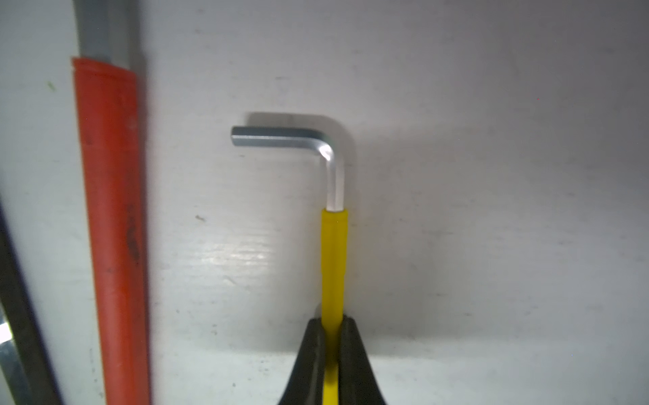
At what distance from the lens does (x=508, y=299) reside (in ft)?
0.312

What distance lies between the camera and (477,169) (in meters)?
0.082

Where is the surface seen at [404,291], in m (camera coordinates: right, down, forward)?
(0.033, 0.035, 0.095)

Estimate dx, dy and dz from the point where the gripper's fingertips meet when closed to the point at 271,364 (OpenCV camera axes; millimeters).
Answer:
(-25, 19, 9)

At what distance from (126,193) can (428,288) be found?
0.117 metres

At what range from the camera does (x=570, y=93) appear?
75 millimetres

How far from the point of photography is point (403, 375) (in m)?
0.106

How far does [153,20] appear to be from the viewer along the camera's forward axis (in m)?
0.070

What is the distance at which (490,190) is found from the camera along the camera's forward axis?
8.3cm

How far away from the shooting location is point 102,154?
71 millimetres

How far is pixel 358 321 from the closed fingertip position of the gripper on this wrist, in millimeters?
15

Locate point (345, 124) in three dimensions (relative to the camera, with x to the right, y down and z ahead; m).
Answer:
(0.007, -0.025, 0.078)

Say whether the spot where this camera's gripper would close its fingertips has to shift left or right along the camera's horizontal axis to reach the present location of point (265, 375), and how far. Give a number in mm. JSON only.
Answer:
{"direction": "left", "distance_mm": 28}

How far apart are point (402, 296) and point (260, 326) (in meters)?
0.062

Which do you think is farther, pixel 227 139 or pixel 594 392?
pixel 594 392

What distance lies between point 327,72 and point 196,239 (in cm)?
7.4

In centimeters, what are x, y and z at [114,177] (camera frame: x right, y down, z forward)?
(-6.8, -0.7, 7.4)

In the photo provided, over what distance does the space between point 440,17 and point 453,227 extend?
0.066 meters

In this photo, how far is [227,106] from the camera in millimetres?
76

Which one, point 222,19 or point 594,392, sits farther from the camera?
point 594,392

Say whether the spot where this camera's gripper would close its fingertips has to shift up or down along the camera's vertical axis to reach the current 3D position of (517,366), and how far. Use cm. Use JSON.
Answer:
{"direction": "down", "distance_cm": 2.0}

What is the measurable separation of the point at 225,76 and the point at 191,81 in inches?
0.45

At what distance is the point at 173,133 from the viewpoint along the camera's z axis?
0.078 meters

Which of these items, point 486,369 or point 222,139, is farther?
point 486,369
